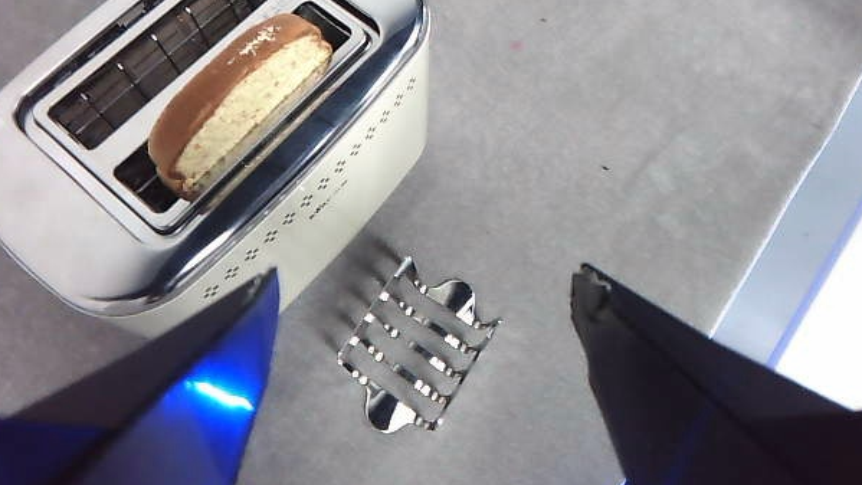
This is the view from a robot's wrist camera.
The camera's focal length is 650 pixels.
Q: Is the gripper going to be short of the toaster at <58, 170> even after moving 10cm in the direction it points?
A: yes
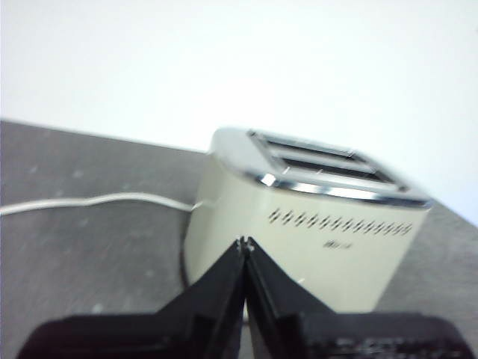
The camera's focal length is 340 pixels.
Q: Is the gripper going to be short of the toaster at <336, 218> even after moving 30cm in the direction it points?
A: no
